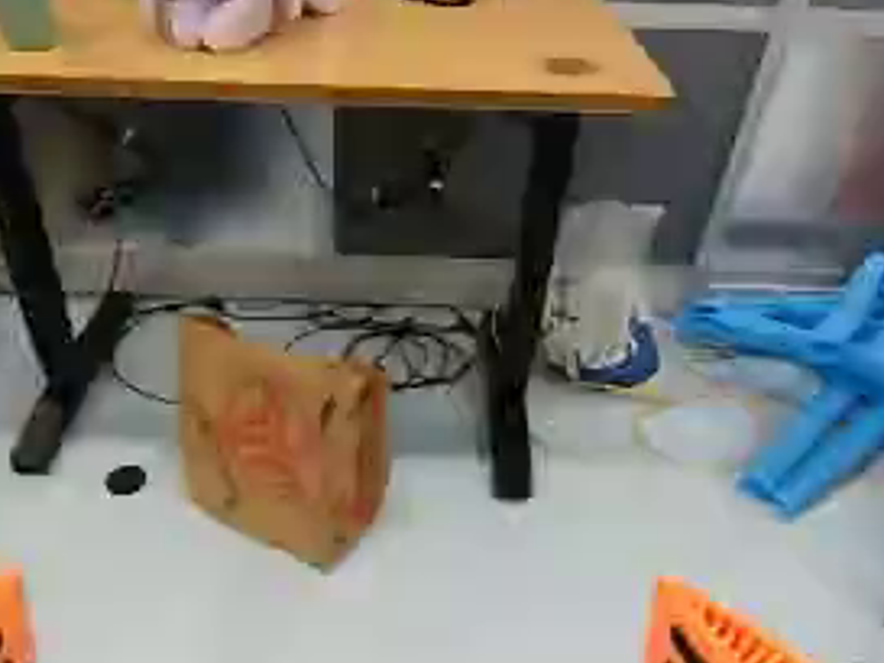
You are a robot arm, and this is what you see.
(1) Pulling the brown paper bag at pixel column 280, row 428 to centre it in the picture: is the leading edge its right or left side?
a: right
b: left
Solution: a
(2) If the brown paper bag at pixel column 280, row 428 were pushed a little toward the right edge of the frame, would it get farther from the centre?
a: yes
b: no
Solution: b
